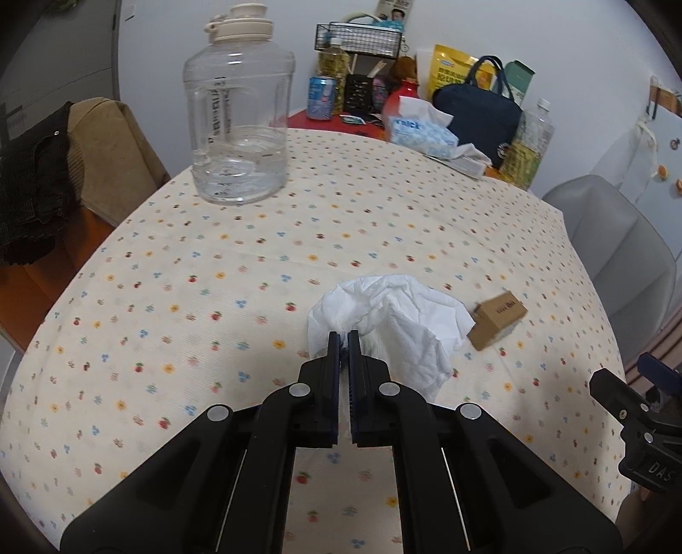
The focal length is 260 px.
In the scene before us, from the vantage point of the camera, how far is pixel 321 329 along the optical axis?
0.138m

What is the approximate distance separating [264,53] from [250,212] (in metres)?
0.169

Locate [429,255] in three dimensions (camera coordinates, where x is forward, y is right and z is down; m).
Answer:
(0.254, 0.089, -0.018)

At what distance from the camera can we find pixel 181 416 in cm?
12.0

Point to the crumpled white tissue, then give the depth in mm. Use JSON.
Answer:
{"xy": [397, 328], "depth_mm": 117}

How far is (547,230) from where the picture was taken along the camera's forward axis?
365 mm

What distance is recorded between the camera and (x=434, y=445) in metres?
0.050

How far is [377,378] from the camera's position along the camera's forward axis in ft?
0.276

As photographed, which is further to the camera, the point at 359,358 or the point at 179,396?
the point at 179,396

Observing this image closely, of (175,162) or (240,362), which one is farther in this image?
(175,162)

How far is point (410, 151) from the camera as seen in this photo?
0.445m

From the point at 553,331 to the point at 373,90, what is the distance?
753mm

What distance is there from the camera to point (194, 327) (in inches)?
6.45

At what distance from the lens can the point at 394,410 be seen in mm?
68

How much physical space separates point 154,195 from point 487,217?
0.461m

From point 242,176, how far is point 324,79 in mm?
420

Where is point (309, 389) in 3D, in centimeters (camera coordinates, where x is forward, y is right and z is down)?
(7.4, -0.9, 3.5)

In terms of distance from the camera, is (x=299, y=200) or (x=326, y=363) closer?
(x=326, y=363)
